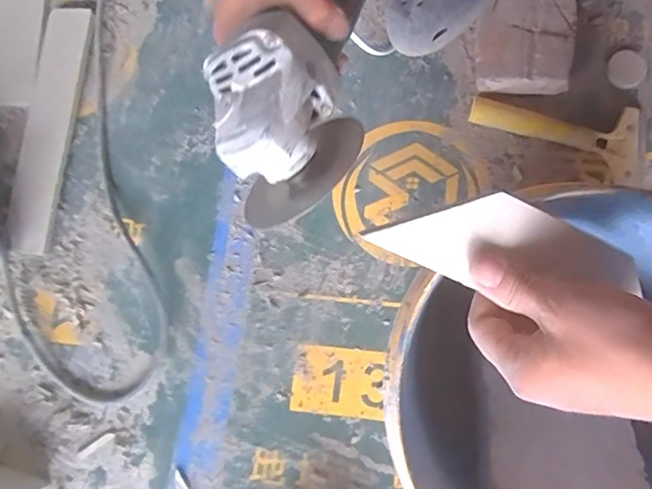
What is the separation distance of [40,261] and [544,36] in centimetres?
58.7

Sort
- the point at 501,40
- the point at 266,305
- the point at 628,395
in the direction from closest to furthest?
the point at 628,395 < the point at 501,40 < the point at 266,305

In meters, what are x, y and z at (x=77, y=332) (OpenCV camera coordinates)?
(-0.253, 0.088, 0.591)

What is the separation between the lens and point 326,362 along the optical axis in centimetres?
54.7

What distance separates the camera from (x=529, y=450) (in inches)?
13.03

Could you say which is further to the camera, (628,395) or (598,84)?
(598,84)

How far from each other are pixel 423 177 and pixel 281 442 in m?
0.31

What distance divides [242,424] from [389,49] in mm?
430

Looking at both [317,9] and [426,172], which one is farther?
[426,172]

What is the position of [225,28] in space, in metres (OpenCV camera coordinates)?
(-0.066, -0.147, 0.342)

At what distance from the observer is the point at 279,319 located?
563 mm

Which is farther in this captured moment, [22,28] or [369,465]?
[22,28]

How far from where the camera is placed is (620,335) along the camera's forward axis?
223mm

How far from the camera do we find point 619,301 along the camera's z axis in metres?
0.23

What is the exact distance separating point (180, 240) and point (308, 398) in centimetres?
21.5

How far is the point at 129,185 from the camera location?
1.987 ft

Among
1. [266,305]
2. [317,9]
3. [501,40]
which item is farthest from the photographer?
[266,305]

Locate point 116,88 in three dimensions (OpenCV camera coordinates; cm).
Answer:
(-23.6, -18.4, 61.2)

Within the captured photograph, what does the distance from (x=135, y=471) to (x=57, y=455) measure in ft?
0.27

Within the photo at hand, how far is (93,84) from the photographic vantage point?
61.4cm

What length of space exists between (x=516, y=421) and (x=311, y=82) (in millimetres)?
260

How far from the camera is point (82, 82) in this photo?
612 millimetres

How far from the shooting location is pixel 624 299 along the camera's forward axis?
22.9cm
